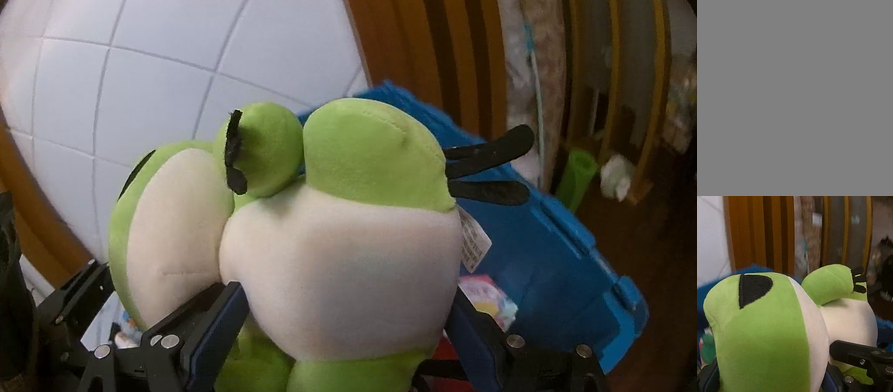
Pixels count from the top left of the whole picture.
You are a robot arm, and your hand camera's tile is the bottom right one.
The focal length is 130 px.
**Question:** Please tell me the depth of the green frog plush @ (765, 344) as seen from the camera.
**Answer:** 63 mm

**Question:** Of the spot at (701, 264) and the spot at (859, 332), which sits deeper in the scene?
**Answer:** the spot at (701, 264)

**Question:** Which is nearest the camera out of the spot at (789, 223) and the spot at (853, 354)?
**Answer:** the spot at (853, 354)

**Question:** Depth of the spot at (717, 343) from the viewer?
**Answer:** 68 mm

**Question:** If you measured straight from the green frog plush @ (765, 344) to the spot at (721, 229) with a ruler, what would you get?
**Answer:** 835 mm

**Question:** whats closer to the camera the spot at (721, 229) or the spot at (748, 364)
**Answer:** the spot at (748, 364)

